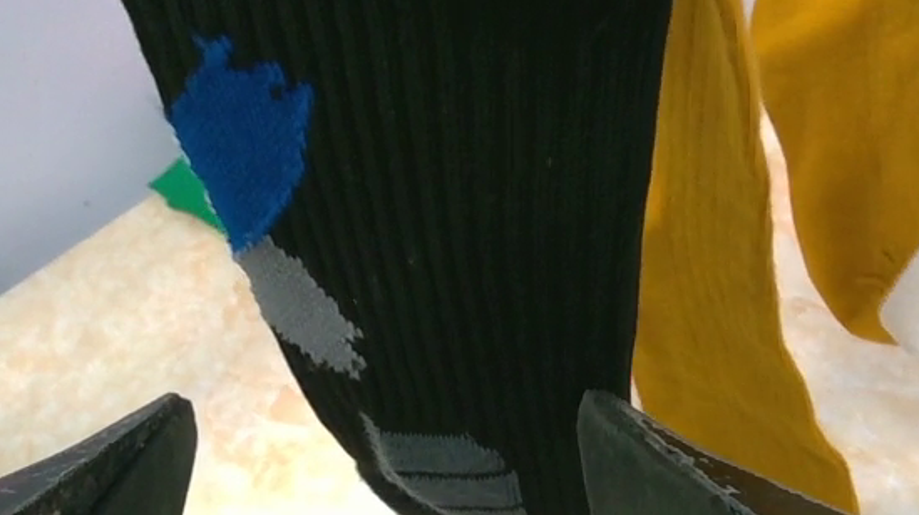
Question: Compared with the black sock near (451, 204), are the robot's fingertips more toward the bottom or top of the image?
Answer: bottom

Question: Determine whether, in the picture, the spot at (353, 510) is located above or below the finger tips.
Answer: below

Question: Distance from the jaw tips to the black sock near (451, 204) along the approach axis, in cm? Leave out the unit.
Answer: 1.0

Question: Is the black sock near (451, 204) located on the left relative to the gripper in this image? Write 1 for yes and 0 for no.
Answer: 0

